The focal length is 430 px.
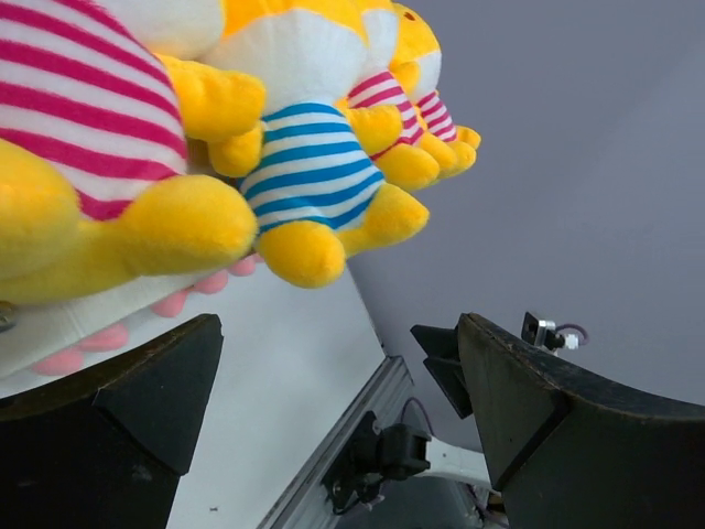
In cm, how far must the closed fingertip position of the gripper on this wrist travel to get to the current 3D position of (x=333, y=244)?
6.2

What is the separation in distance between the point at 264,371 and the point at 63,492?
0.650 metres

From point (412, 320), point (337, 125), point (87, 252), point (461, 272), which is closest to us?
point (87, 252)

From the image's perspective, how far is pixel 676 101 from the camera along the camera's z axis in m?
0.651

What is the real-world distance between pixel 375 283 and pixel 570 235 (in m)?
0.429

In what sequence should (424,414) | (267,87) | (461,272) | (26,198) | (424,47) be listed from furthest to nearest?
(424,414) → (461,272) → (424,47) → (267,87) → (26,198)

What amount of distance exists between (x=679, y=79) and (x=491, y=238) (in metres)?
0.377

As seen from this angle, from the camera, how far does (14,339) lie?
145mm

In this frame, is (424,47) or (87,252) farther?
(424,47)

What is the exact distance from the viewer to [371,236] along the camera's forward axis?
0.765 ft

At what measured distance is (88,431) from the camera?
7.5cm

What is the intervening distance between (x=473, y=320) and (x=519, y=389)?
4.0cm

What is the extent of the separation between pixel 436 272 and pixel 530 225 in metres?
0.218

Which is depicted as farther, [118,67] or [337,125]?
[337,125]

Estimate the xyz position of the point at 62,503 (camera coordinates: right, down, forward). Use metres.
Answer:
(-0.048, 0.038, 0.070)

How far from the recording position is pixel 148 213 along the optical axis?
124mm

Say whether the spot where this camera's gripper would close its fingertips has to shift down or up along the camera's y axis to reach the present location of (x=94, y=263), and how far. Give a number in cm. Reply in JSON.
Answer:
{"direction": "up", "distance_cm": 1.8}

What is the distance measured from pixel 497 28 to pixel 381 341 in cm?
70.0

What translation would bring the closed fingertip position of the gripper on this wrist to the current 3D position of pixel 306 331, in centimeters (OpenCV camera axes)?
(-8.6, 9.7, 66.2)

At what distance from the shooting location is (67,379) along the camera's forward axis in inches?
3.37

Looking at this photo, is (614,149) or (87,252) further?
(614,149)

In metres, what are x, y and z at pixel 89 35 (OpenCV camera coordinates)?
(-0.076, -0.068, 0.123)

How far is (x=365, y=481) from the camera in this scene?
0.789m

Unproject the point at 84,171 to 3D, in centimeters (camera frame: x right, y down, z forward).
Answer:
(-7.3, -2.7, 11.5)

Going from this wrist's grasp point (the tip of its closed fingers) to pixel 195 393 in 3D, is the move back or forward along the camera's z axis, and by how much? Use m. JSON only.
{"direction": "back", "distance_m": 0.026}

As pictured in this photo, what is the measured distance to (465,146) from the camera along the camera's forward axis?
1.351 feet

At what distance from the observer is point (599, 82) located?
27.21 inches
